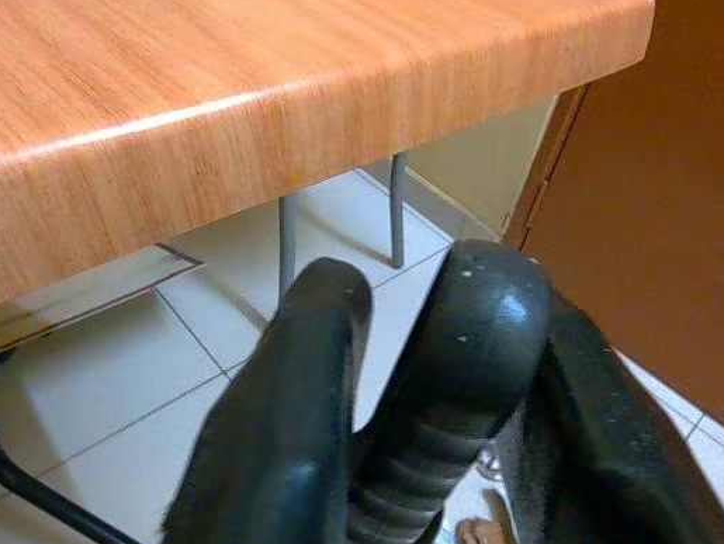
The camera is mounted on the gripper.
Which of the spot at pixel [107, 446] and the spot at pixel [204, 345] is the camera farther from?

My answer is the spot at pixel [204, 345].

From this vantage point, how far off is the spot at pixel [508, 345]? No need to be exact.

About 67 millimeters from the camera.

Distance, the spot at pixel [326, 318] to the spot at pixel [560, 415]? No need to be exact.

Close to 31 millimeters.

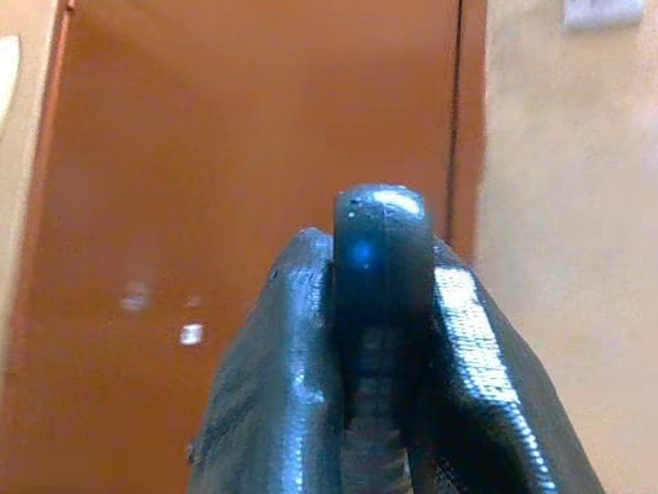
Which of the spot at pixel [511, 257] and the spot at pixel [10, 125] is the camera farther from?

My answer is the spot at pixel [10, 125].

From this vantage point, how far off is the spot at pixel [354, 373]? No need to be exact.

About 68 millimeters from the camera.

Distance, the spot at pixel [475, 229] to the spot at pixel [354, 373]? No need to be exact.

Close to 561 millimeters.

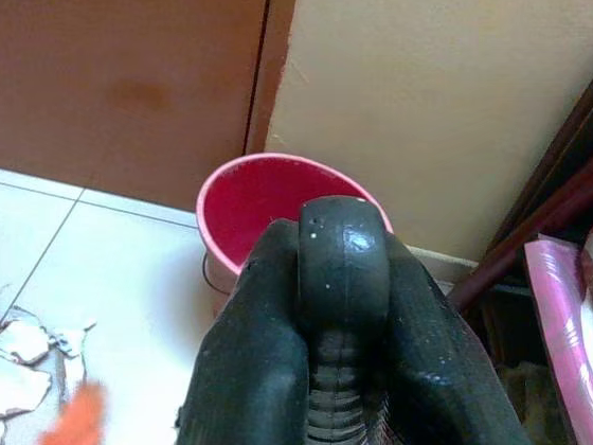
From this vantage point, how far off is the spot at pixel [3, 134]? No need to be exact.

About 866 millimeters from the camera.

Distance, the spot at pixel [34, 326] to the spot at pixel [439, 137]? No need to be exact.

Close to 779 millimeters.

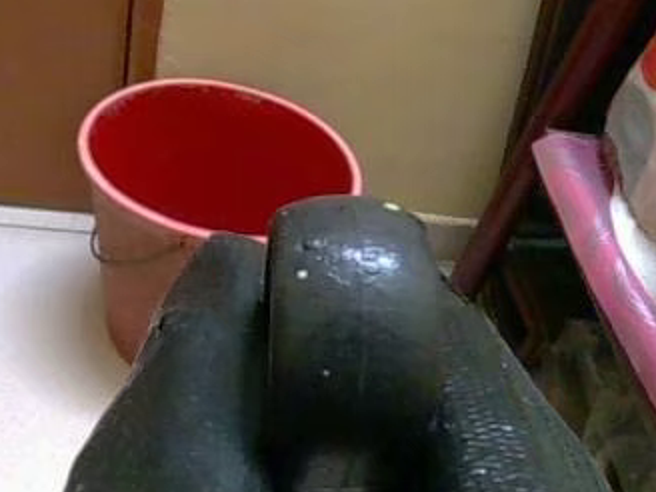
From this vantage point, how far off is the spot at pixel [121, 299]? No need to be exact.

About 917 millimeters from the camera.

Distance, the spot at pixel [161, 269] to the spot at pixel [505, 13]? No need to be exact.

Close to 530 millimeters.

